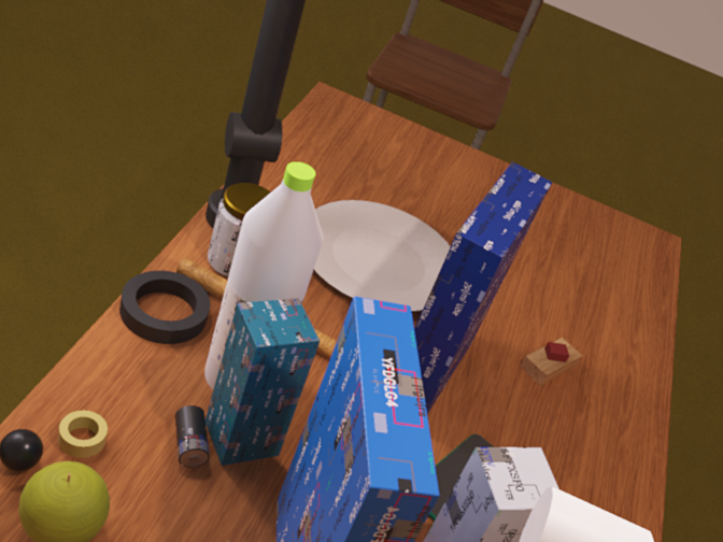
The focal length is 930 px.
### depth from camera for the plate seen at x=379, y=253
About 140.3 centimetres.

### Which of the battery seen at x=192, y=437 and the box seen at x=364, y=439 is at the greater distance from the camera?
The battery.

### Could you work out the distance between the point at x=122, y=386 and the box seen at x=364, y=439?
About 46.2 centimetres.

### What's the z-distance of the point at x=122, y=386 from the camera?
About 107.5 centimetres.

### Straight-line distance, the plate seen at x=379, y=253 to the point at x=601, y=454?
About 43.8 centimetres.

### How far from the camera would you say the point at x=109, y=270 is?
About 258.3 centimetres.

